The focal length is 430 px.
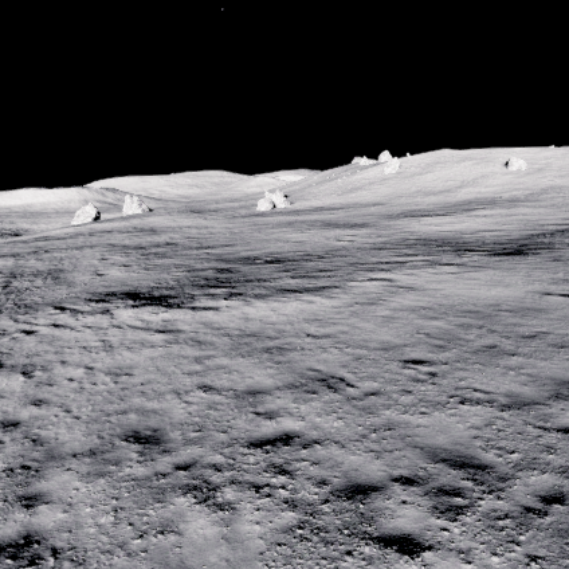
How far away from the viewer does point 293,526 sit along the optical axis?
5952 mm

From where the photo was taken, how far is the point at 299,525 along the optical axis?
5955 millimetres

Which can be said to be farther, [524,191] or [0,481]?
[524,191]

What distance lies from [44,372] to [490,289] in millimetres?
15721

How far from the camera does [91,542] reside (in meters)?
6.19

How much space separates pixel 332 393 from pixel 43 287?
22.0 metres

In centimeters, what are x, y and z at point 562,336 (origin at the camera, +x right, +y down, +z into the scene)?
(780, 145, 1128)

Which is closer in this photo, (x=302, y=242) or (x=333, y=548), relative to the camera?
(x=333, y=548)

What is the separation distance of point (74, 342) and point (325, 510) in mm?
11902

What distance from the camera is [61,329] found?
1702 cm

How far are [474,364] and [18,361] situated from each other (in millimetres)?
13274

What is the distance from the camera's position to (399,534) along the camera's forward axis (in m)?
5.55

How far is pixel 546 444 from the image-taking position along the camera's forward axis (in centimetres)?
689

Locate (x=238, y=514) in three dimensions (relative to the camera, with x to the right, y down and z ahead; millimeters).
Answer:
(-637, 3347, 6324)

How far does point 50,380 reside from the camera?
12.2 m

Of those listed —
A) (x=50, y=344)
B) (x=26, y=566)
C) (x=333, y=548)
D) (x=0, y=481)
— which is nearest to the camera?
(x=333, y=548)

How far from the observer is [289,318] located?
15511mm

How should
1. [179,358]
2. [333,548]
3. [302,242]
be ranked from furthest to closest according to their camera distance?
[302,242] → [179,358] → [333,548]

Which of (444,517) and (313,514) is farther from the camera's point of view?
(313,514)

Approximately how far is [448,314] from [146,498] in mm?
10795

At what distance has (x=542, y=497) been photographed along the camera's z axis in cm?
580

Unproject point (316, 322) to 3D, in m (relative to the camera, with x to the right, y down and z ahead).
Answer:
(1.15, 1.33, 14.73)

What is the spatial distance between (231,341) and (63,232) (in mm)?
59296
